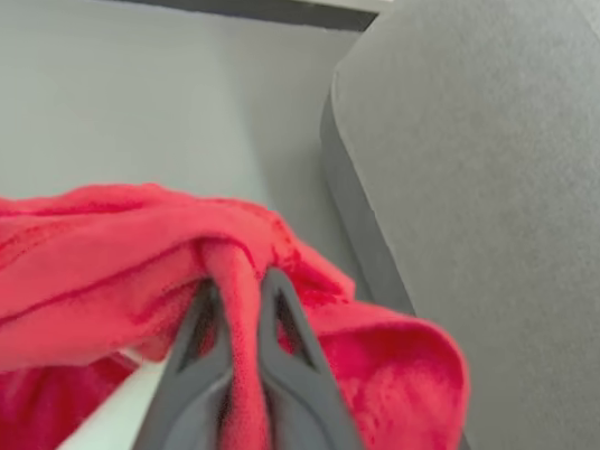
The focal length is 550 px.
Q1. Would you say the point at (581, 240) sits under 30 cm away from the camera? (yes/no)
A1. No

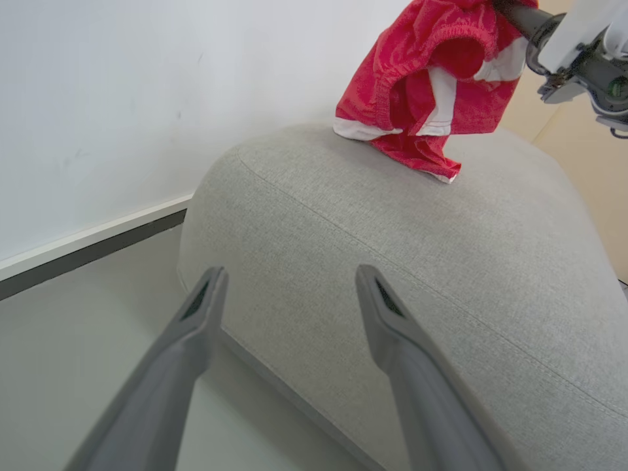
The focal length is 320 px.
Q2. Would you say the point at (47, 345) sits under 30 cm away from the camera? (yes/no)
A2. No

